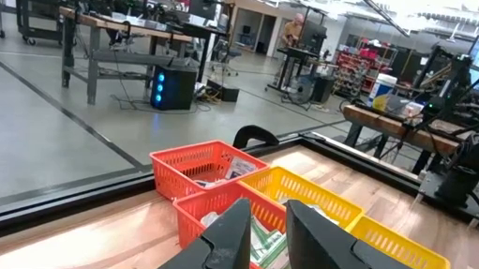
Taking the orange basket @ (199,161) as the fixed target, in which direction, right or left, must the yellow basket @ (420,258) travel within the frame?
left
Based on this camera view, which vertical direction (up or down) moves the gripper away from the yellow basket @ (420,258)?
up
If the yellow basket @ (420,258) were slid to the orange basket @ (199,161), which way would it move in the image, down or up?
up
